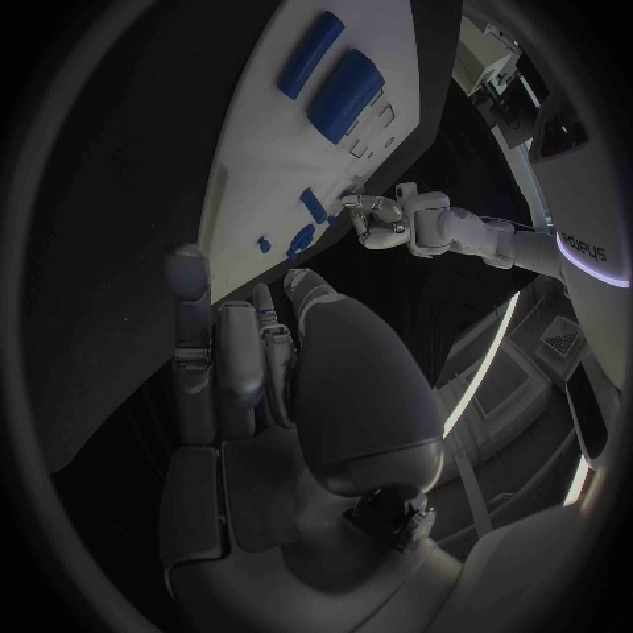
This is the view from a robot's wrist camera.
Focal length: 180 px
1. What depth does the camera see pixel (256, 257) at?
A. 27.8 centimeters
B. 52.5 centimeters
A. 27.8 centimeters
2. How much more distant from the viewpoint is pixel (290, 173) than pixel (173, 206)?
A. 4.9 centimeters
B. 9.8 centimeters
A. 4.9 centimeters
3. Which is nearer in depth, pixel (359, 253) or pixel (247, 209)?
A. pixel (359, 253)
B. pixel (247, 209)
B. pixel (247, 209)
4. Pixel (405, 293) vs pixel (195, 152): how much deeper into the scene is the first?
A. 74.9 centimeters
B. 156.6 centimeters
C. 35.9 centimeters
A. 74.9 centimeters
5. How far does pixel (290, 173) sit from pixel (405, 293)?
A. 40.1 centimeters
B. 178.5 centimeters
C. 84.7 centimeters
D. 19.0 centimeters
C. 84.7 centimeters
